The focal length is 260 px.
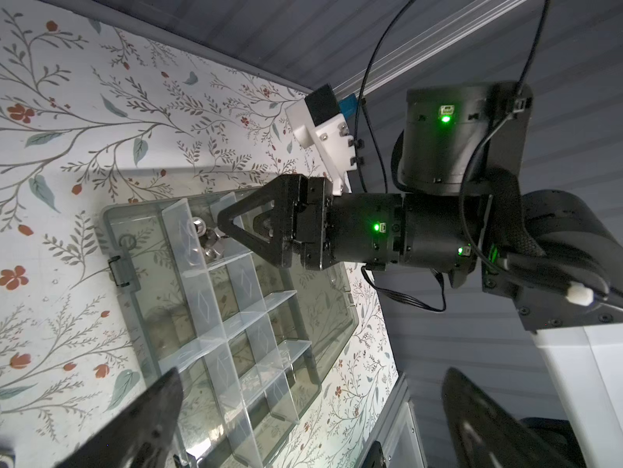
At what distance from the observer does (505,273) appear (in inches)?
6.47

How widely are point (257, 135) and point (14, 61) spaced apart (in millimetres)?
275

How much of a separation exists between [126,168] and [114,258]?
0.104 metres

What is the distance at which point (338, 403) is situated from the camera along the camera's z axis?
0.497m

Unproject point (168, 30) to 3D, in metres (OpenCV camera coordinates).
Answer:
(-0.205, -0.271, 0.375)

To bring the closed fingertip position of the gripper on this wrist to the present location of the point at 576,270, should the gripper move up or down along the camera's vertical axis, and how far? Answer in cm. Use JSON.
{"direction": "up", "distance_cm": 3.2}

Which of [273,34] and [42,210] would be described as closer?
[42,210]

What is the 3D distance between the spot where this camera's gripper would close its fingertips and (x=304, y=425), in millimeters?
400

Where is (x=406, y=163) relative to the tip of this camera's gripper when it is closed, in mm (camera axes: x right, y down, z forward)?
(70, -99, 97)

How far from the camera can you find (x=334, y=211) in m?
0.216

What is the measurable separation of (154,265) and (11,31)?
22.6 centimetres

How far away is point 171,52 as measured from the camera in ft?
1.146

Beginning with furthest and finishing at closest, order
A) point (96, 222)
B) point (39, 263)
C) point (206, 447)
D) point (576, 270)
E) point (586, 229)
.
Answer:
point (206, 447) → point (96, 222) → point (39, 263) → point (586, 229) → point (576, 270)

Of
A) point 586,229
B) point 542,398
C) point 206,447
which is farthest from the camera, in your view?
point 542,398

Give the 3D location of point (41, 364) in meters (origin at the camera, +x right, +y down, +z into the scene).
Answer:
(-0.219, 0.098, 0.212)

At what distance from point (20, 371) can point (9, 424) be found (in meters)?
0.034

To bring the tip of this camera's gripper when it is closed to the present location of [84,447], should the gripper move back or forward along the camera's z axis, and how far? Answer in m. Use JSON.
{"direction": "back", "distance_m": 0.032}

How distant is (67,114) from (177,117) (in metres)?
0.112

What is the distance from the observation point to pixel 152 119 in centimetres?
31.5

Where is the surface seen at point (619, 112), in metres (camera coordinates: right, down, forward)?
(0.505, -0.187, 0.429)

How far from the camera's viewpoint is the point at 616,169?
442mm

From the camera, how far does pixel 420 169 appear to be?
7.11 inches

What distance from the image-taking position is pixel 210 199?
0.328 metres

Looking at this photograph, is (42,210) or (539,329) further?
(42,210)

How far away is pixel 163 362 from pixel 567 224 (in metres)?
0.359

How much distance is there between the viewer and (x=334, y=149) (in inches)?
9.02
